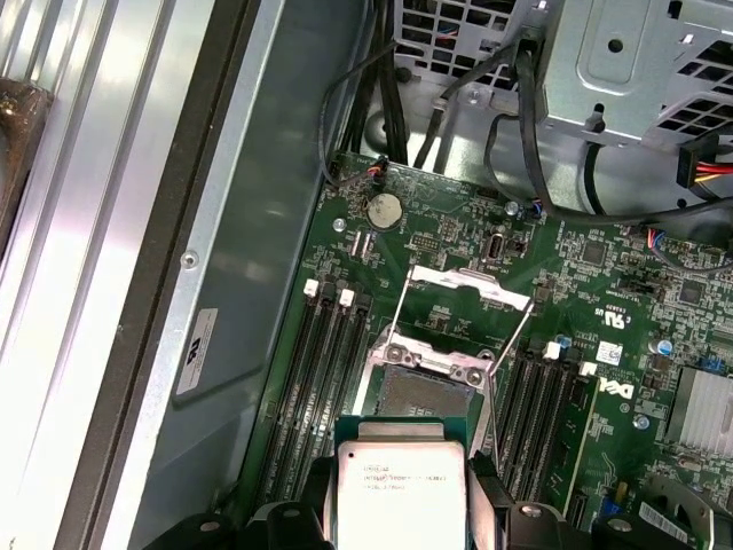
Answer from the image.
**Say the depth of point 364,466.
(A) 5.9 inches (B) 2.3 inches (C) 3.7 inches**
A

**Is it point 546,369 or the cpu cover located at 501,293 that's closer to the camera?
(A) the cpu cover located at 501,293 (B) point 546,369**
A

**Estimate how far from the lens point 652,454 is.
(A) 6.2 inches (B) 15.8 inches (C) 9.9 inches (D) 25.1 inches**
C

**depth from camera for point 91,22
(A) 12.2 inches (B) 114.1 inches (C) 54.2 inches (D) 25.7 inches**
A

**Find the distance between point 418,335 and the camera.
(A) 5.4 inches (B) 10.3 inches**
B

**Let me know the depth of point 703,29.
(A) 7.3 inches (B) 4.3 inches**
A

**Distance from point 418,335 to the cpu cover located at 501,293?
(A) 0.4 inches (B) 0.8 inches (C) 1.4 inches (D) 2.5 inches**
D

